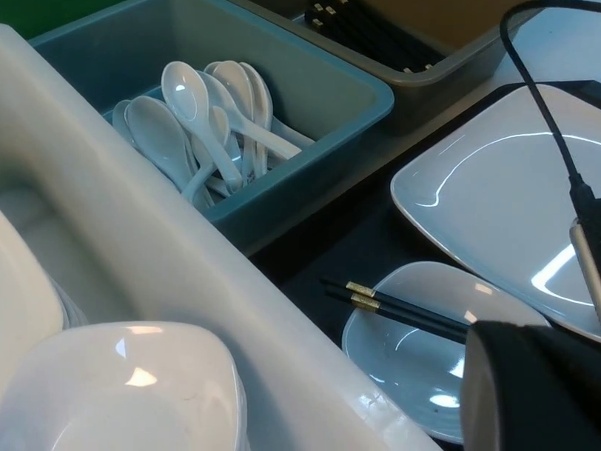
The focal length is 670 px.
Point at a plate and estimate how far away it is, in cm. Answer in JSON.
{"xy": [482, 189], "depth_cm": 58.9}
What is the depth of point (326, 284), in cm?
48.8
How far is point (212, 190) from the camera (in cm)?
57.0
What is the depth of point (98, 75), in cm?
69.6
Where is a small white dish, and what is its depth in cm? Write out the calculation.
Pixel: (130, 385)
Edges: (8, 386), (242, 386)
Size in pixels = 242 − 8 = 234 px
Real size ≈ 11.7 cm
Depth = focal length × real size ÷ size in pixels = 670 × 11.7 ÷ 234 = 33.5 cm
